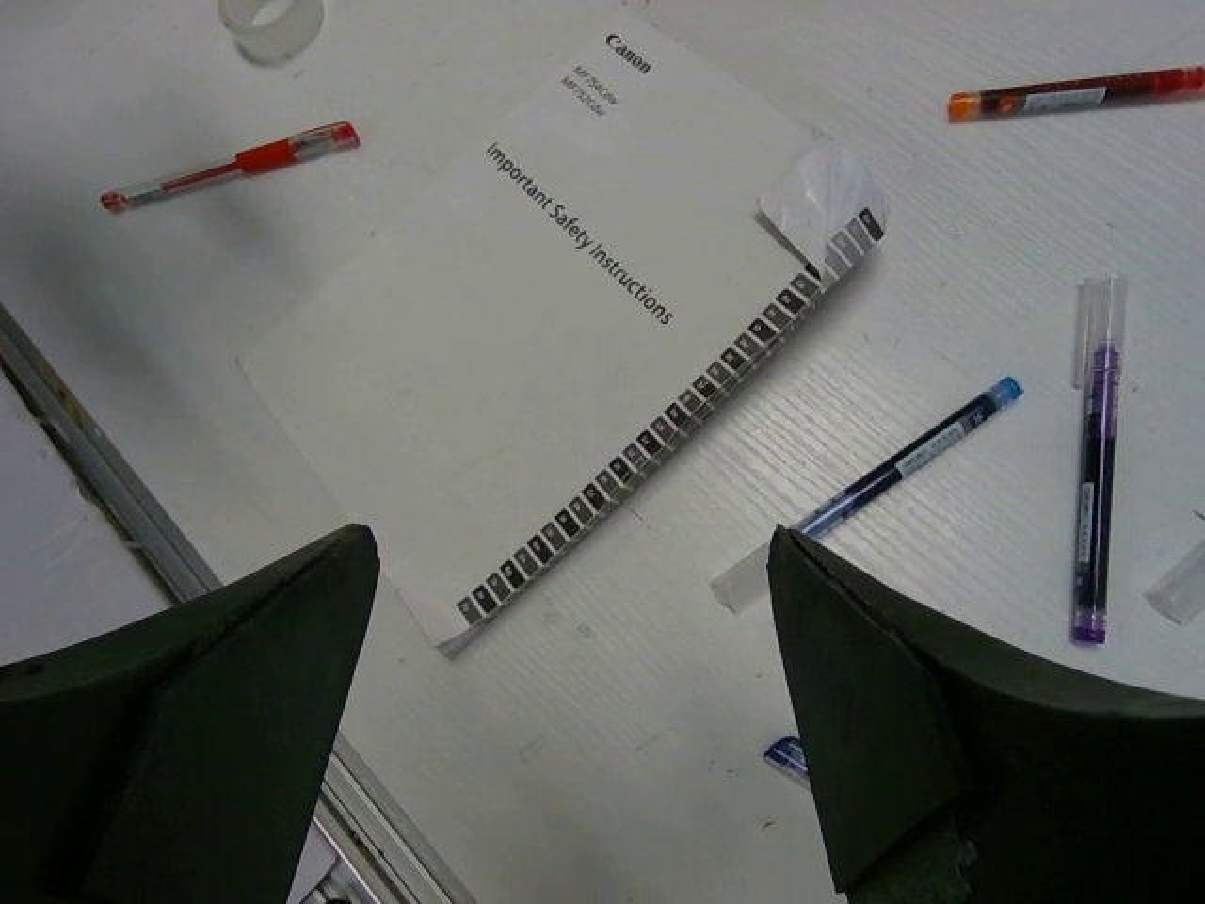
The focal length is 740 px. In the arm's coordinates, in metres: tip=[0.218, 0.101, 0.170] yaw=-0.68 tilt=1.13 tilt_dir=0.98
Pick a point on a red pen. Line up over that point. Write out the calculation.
Red pen: pixel (336, 136)
Where the gripper would land: (659, 594)
Offset right in the image: about -0.161 m
Offset up in the image: about 0.229 m
Image right, in the arm's axes = (cos(yaw), sin(yaw)) = (cos(-0.68), sin(-0.68)) = (0.778, -0.629)
Image up, in the arm's axes = (-sin(yaw), cos(yaw)) = (0.629, 0.778)
Move = offset right * image right + offset up * image up = -0.161 * (0.778, -0.629) + 0.229 * (0.629, 0.778) = (0.019, 0.279) m
Goal = tip + move = (0.218, 0.101) + (0.019, 0.279) = (0.237, 0.380) m
Distance to move = sqrt(0.019^2 + 0.279^2) = 0.280 m
Lined up already (within 0.02 m)? 0.280 >= 0.02, so no
